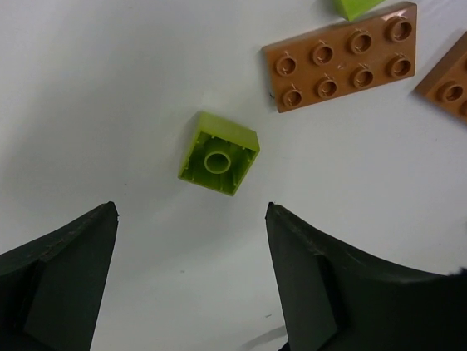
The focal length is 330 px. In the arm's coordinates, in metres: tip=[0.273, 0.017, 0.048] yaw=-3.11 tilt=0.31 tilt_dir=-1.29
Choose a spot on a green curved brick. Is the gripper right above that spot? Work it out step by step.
Green curved brick: at (223, 151)
Going straight down, the gripper lands at: (196, 174)
Gap right in the image ≈ 0.014 m
Gap up in the image ≈ 0.017 m
Image right, in the arm's axes = (cos(yaw), sin(yaw)) = (cos(-3.11), sin(-3.11)) = (-1.000, -0.032)
Image up, in the arm's axes = (-sin(yaw), cos(yaw)) = (0.032, -1.000)
Move = gap right * image right + gap up * image up = 0.014 * (-1.000, -0.032) + 0.017 * (0.032, -1.000) = (-0.013, -0.017) m
New position = tip + move = (0.273, 0.017) + (-0.013, -0.017) = (0.260, 0.000) m
Length of the move = sqrt((-0.013)^2 + (-0.017)^2) = 0.021 m
Lined up (within 0.02 m)? 0.021 >= 0.02, so no
